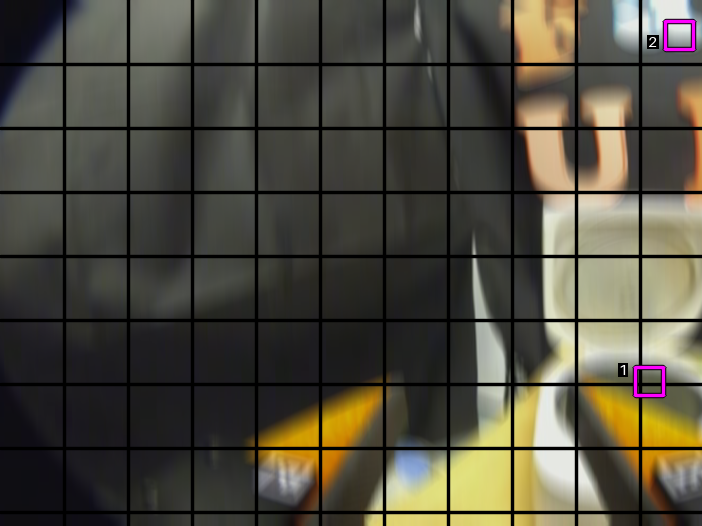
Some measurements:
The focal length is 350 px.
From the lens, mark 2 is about 30.9 cm away.
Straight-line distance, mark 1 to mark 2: 85.5 cm.
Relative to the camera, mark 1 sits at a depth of 32.1 cm.
